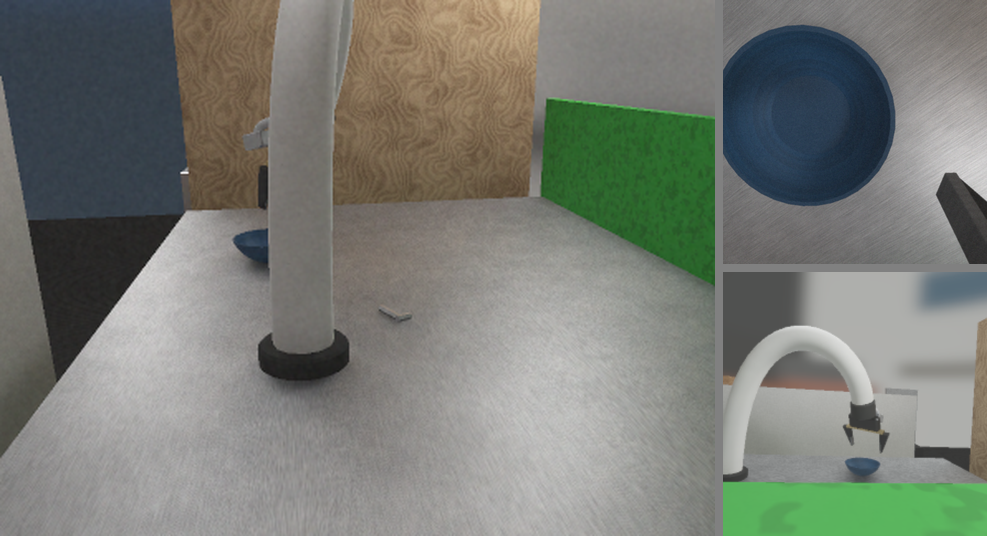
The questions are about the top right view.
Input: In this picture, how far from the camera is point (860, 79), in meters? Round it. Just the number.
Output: 0.14
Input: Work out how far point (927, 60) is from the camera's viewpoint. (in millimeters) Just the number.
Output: 155
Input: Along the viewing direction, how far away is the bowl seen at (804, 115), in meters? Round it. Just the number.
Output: 0.16
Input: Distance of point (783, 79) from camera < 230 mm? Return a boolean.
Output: True
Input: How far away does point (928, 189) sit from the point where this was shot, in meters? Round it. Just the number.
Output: 0.18
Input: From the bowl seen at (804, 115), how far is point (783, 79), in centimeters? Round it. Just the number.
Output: 3
